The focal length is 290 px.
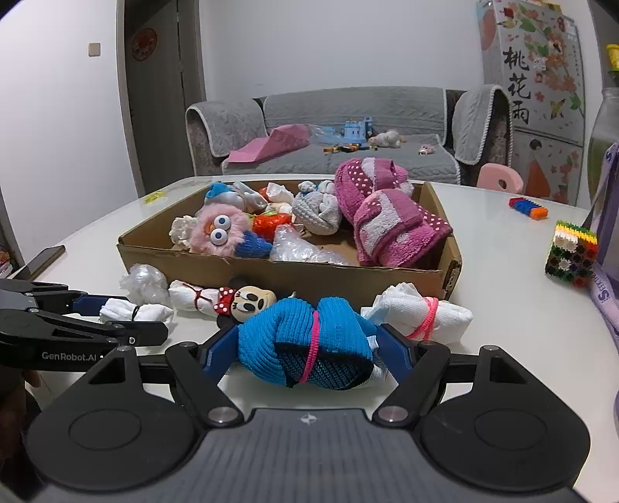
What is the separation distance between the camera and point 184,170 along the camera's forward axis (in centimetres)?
217.7

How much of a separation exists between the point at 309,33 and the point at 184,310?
1.98 m

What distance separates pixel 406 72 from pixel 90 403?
1.93 metres

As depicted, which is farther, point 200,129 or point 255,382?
point 200,129

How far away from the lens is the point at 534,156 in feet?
3.19

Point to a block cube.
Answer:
(571, 254)

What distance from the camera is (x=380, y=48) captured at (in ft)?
4.52

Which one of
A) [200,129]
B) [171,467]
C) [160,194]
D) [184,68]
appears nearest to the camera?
[171,467]

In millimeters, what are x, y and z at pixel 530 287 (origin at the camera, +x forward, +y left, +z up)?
(217, -216, -22)

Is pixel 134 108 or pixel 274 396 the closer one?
pixel 274 396

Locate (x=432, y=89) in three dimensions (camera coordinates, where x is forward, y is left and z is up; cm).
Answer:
(132.9, -71.9, 100.5)

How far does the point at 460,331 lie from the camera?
0.521 ft

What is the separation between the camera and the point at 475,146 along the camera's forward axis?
0.92 meters

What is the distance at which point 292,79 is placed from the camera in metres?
1.67

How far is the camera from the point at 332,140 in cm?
145.0

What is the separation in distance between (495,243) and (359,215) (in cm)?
18.5

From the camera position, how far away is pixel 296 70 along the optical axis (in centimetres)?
162.3

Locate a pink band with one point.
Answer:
(430, 314)

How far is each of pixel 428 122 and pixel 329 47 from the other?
0.82 metres
